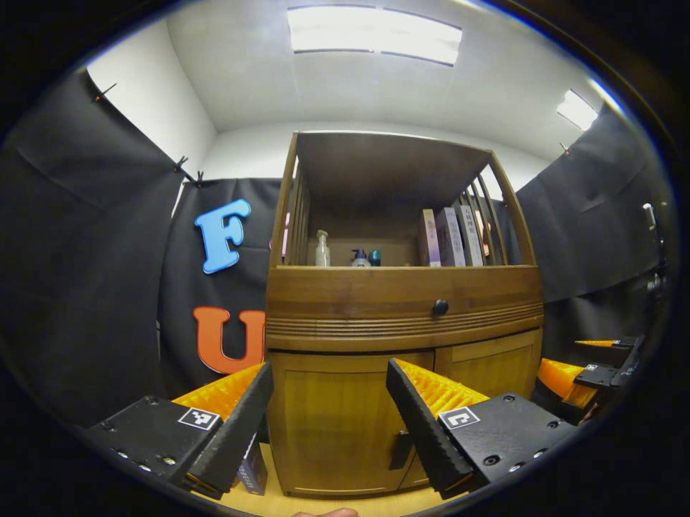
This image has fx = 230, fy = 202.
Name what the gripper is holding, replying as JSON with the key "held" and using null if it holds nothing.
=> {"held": null}
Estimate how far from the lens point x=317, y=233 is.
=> 75.5 cm from the camera.
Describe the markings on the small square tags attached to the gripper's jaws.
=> black and white blocky code pattern
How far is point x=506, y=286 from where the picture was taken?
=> Its depth is about 35.3 cm.
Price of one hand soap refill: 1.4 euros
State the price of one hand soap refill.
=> 1.4 euros
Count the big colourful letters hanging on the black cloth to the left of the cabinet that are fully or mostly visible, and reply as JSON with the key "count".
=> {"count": 2}
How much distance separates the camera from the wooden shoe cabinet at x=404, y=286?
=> Around 34.5 cm.
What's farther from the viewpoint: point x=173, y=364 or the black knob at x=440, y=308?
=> That would be point x=173, y=364.
